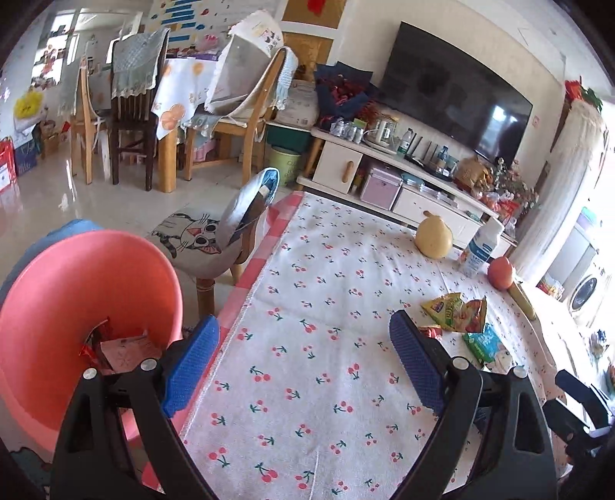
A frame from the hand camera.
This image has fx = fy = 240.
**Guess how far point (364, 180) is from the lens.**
Approximately 143.8 centimeters.

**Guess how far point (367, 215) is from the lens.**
Approximately 49.6 centimeters.

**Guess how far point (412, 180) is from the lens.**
Approximately 137.0 centimeters.

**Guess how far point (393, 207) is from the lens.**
Approximately 143.6 centimeters.

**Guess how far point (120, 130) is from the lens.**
Approximately 99.4 centimeters.

